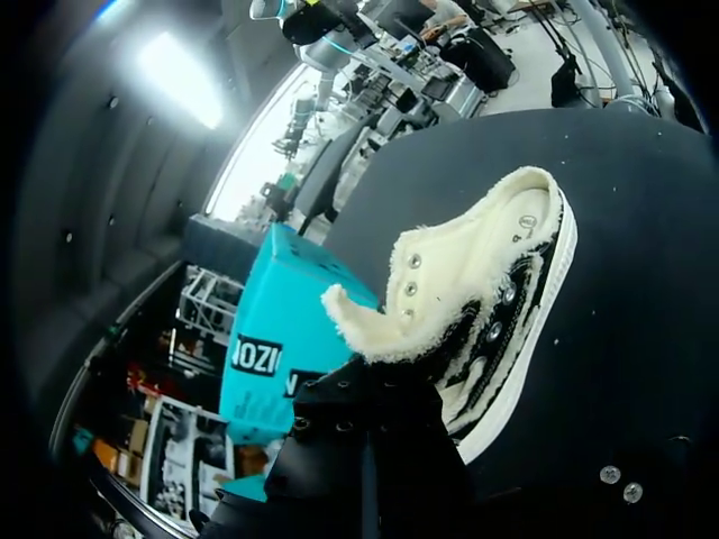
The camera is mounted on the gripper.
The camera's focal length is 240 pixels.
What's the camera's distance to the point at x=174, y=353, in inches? Around 105.5 inches.
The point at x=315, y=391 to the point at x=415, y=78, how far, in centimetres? Close to 228.1 centimetres.
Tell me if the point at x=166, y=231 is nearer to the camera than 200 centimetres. no
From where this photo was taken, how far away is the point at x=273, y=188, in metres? Looks like 4.566 metres.
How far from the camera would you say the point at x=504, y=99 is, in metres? 1.256 metres from the camera.
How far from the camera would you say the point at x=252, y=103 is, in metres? I'd estimate 3.552 metres.
